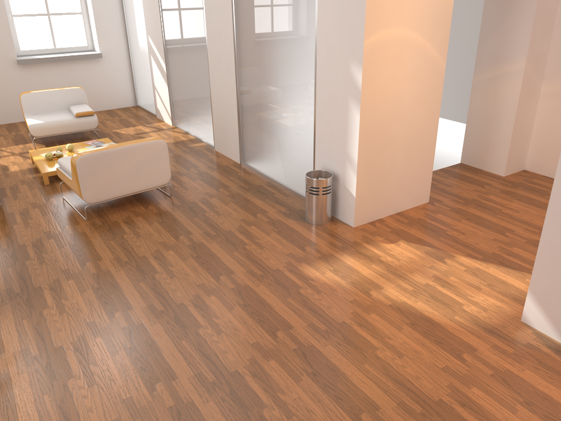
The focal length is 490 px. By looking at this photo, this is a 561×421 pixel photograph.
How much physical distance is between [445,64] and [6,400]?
163 inches

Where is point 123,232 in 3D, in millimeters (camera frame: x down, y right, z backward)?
(197, -1430, -4427)

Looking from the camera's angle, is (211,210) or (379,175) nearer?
(379,175)

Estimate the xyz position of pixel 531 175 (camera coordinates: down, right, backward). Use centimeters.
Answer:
(-41, 288, -558)

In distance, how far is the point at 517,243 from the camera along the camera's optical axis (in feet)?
13.5

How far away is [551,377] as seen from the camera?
8.93ft

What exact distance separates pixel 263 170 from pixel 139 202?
145cm

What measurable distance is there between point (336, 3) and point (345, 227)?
1.91m

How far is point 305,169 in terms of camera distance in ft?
16.1

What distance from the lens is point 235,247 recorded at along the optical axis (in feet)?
13.6

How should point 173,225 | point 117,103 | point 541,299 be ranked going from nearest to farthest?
point 541,299 < point 173,225 < point 117,103

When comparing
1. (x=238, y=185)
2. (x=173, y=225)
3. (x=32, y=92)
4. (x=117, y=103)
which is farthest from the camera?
(x=117, y=103)

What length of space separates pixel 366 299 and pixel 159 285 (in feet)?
5.00

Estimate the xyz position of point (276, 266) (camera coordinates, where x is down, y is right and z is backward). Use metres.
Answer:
(0.44, -0.03, -3.84)

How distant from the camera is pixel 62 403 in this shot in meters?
2.60

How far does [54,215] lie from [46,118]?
9.11 feet

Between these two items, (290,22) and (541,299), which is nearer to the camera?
(541,299)

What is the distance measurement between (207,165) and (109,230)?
1.88 meters

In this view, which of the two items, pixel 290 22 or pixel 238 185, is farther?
pixel 238 185

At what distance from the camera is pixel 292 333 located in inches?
122

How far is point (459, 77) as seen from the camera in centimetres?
758

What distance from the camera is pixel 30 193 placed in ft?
17.4

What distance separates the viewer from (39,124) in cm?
669
